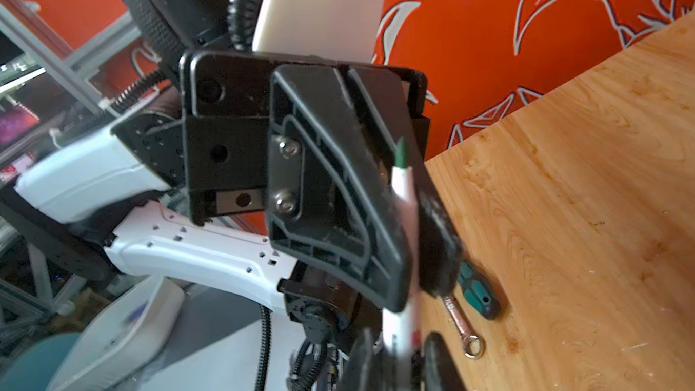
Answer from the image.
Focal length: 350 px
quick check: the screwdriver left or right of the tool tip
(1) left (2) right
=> 2
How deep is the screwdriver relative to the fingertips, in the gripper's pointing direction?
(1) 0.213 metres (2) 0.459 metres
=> 1
